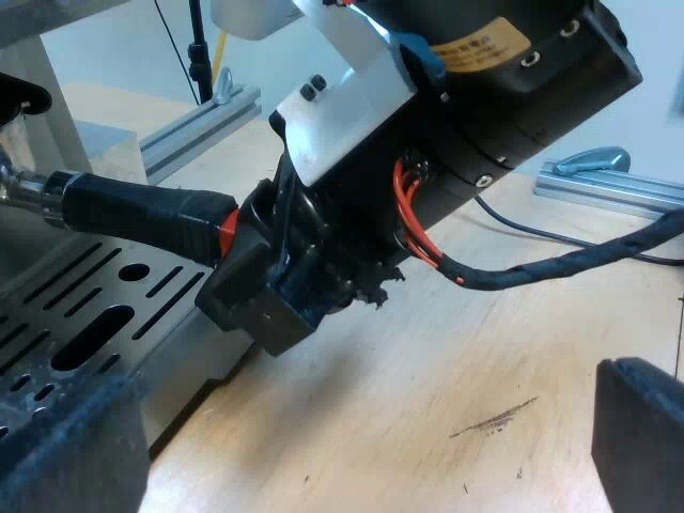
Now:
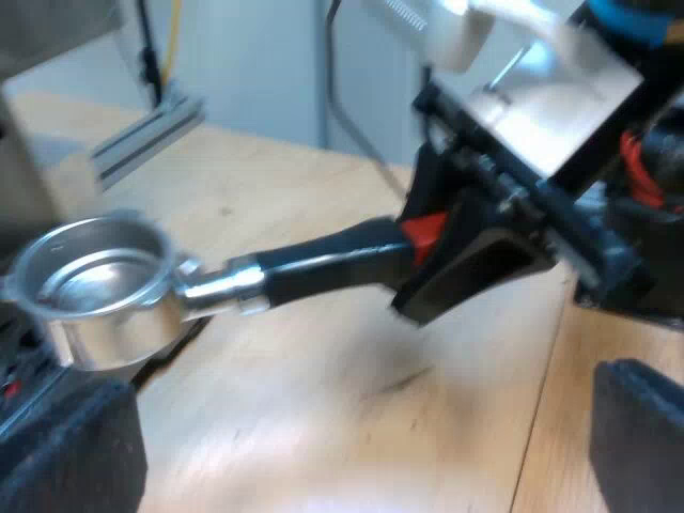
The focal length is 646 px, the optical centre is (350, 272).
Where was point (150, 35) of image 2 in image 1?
[199, 28]
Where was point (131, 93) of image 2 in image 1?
[179, 88]
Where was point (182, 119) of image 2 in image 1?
[236, 111]
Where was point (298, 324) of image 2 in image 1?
[372, 342]
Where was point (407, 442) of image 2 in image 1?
[513, 495]
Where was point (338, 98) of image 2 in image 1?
hidden
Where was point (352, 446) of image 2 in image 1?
[445, 496]
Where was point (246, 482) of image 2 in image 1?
out of view
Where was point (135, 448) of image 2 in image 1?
on the gripper
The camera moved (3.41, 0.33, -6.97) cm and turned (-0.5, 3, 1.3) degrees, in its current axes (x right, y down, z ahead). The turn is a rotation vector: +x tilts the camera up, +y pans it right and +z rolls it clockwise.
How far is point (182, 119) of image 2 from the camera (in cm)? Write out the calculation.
Match in image 1: (236, 111)
Lens distortion: small
With the camera's turn undone = (236, 111) rotated by (0.5, -3, -1.3) degrees = (197, 106)
Parallax in x = 197 - 182 = 15 px
Pixels from centre = 197 - 350 = -153 px
Depth = (focal length * move right - pixels from centre * move ahead) / parallax = (646 * 3.41 - (-153) * (-6.97)) / 15 = (2202.86 - 1066.41) / 15 = 1136.45 / 15 = 75.8 cm
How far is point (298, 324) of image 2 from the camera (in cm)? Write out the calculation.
Match in image 1: (372, 342)
Lens distortion: small
With the camera's turn undone = (372, 342) rotated by (0.5, -3, -1.3) degrees = (340, 336)
Parallax in x = 340 - 298 = 42 px
Pixels from centre = 340 - 350 = -10 px
Depth = (focal length * move right - pixels from centre * move ahead) / parallax = (646 * 3.41 - (-10) * (-6.97)) / 42 = (2202.86 - 69.7) / 42 = 2133.16 / 42 = 50.8 cm
